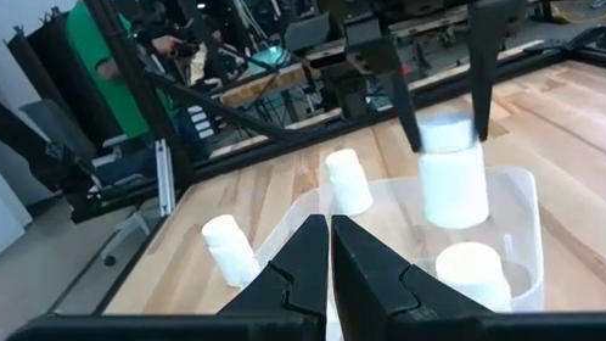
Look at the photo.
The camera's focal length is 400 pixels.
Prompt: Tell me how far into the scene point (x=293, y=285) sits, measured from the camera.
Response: I'd say 6.7 centimetres.

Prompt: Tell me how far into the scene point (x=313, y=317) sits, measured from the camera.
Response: I'd say 5.7 centimetres.

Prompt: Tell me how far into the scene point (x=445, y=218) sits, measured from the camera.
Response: I'd say 26.6 centimetres.

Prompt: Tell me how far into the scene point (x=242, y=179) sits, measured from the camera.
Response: I'd say 72.9 centimetres.

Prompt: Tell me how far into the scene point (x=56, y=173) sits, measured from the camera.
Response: I'd say 78.1 centimetres.

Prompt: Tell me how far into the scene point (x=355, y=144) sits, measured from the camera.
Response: I'd say 68.2 centimetres.

